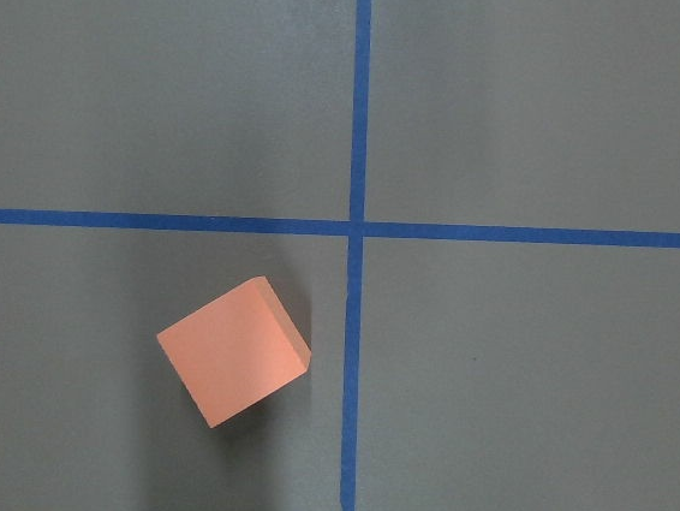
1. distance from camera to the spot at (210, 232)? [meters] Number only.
0.368
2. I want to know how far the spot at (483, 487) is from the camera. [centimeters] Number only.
37.0
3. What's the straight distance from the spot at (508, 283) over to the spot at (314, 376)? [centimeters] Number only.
14.3
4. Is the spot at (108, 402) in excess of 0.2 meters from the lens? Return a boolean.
True
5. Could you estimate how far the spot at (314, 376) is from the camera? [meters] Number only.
0.369
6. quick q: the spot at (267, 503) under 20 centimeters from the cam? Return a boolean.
False
